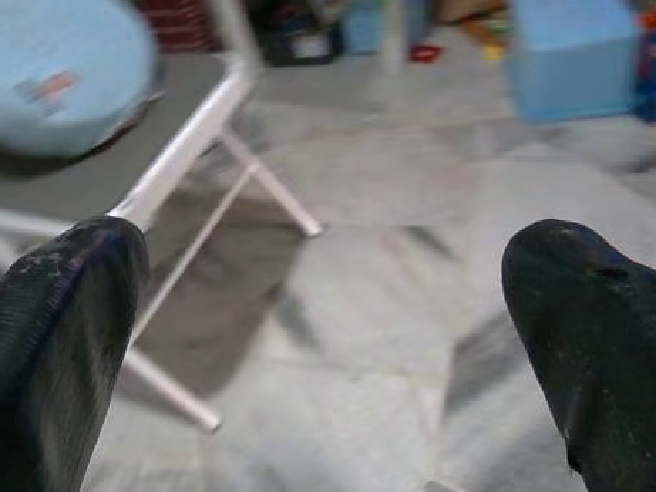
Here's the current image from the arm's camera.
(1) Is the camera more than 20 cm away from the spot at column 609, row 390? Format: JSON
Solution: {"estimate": false}
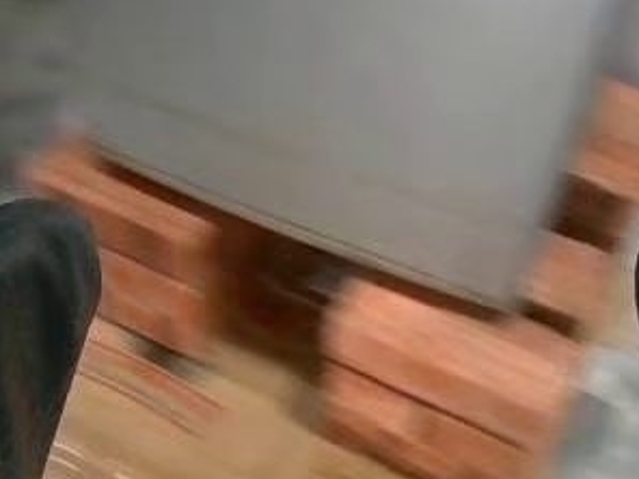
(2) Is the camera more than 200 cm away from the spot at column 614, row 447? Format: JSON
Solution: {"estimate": false}
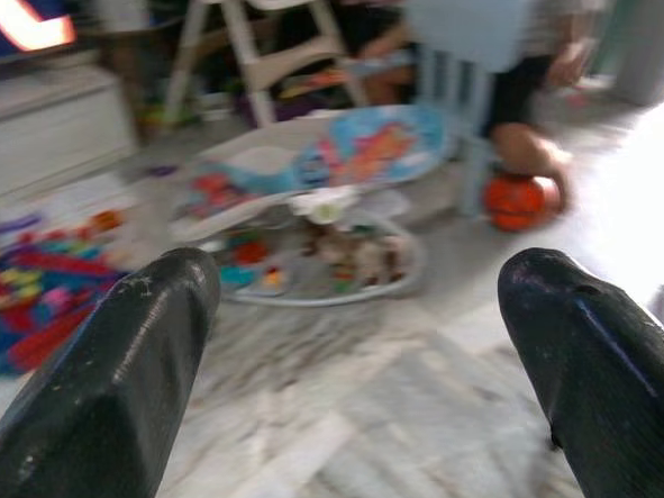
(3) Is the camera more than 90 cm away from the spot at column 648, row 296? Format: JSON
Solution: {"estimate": true}
